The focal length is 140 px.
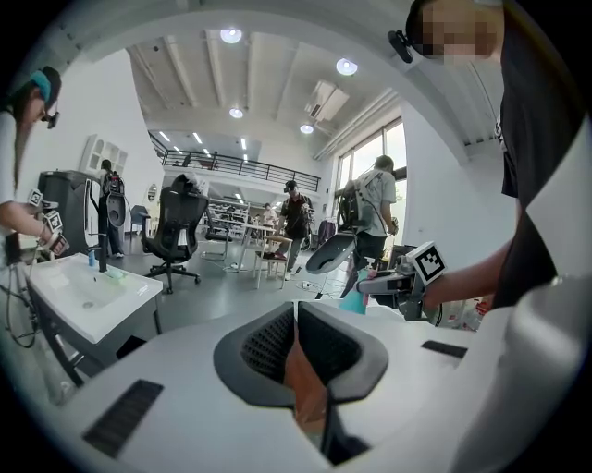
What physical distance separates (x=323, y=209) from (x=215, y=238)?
16.574ft

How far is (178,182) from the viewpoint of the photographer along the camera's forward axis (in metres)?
1.011

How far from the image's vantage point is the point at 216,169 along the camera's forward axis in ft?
19.503

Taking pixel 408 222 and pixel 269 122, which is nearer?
pixel 408 222

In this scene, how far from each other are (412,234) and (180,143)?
445.40 inches

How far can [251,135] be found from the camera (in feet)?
19.083

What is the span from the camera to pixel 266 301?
148.2cm

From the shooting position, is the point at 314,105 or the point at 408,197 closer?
the point at 408,197

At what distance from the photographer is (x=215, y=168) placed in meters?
5.898

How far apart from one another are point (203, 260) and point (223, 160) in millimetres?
5630

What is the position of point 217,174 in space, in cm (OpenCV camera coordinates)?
(-348.2, -273.8, 554.6)

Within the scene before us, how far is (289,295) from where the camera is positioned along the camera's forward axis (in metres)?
1.744

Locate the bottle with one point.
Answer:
(354, 302)

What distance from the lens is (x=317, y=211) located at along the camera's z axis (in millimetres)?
6825

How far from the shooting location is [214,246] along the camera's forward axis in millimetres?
3703

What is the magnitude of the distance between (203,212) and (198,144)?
8.993 m

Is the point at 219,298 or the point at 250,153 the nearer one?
the point at 219,298

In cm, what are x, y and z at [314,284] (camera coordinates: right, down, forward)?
(33.3, 83.9, 228.5)
